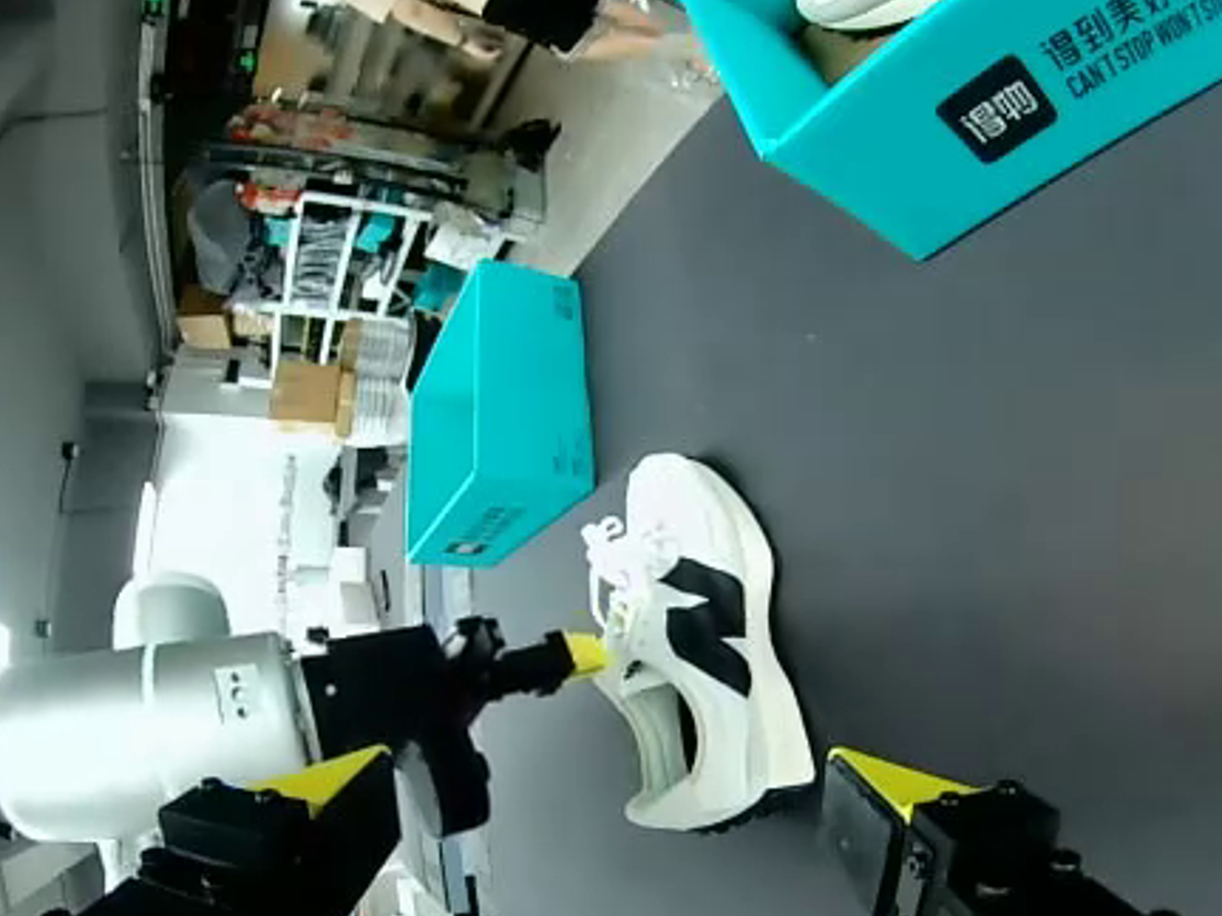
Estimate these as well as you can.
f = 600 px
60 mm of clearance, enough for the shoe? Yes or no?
No
